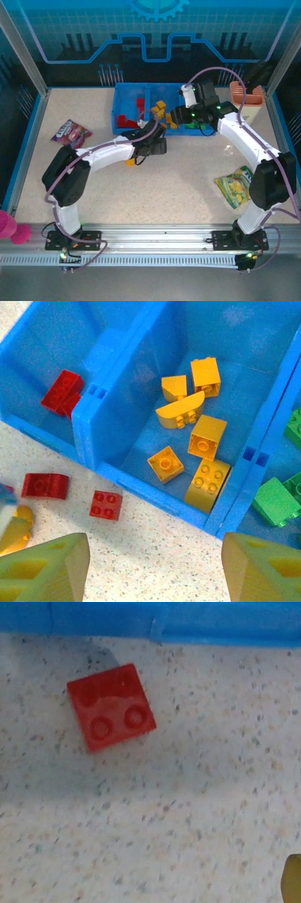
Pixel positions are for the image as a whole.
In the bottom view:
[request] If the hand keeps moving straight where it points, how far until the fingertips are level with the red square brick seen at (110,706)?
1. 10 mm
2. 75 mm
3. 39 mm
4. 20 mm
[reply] 2. 75 mm
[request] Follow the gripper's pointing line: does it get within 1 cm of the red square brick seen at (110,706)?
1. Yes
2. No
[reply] 2. No
